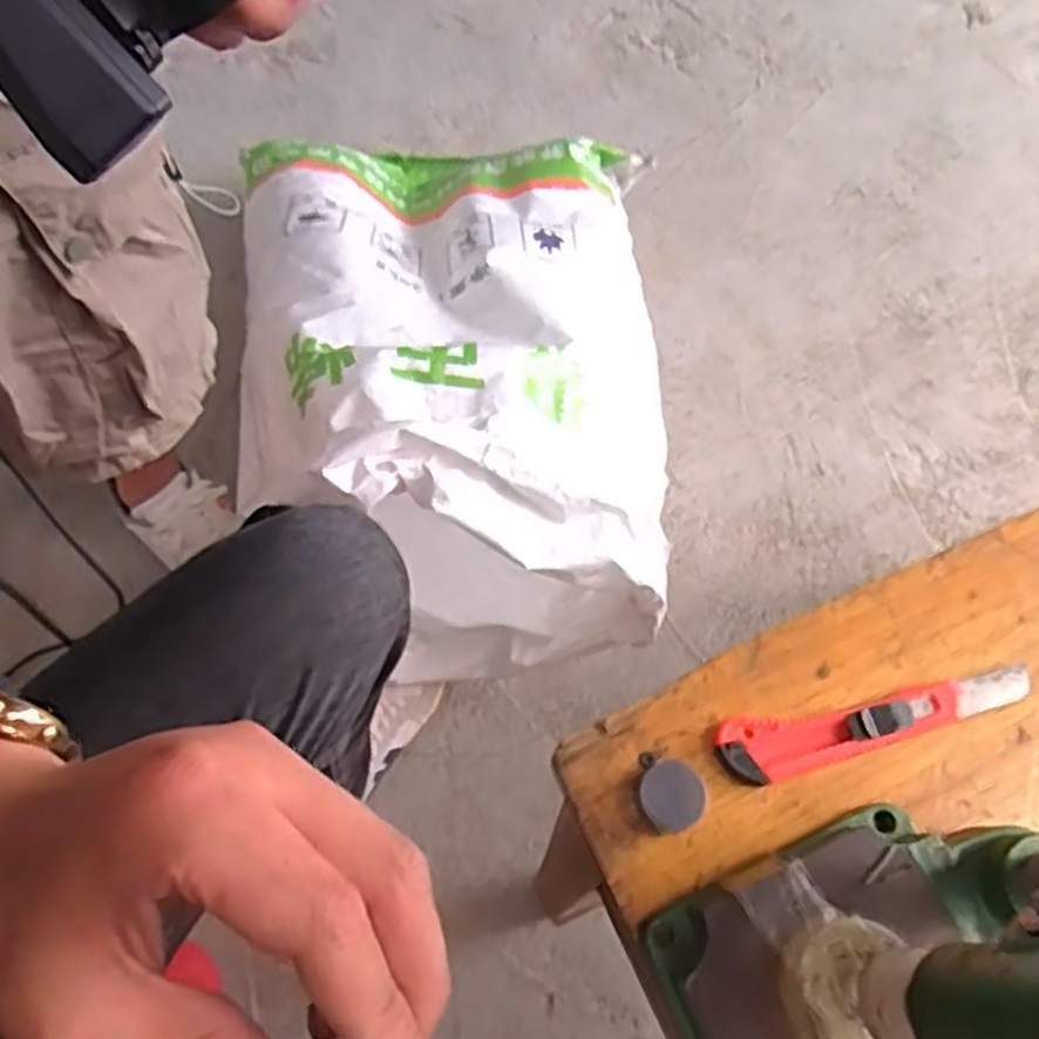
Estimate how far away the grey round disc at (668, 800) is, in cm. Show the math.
Opposite edges: (667, 757), (667, 834)
Actual size parallel to the image plane ≈ 3.8 cm
Size in pixels = 834 − 757 = 77 px
Focal length ≈ 900 px
Depth = focal length × actual size ÷ size in pixels = 900 × 3.8 ÷ 77 = 44.4 cm
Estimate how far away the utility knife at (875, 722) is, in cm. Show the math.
Opposite edges: (714, 751), (1027, 694)
Actual size parallel to the image plane ≈ 16.5 cm
Size in pixels = √((1027 − 714)² + (751 − 694)²) = 318 px
Depth = focal length × actual size ÷ size in pixels = 900 × 16.5 ÷ 318 = 46.7 cm
